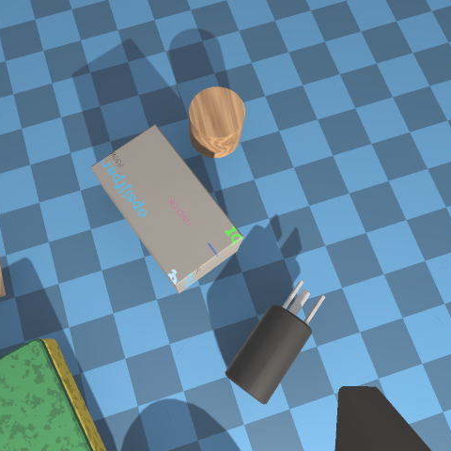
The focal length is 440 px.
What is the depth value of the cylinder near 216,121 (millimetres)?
237 mm.

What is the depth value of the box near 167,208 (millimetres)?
214 mm.

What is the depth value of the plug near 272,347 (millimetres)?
206 mm.

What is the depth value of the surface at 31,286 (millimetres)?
244 mm.

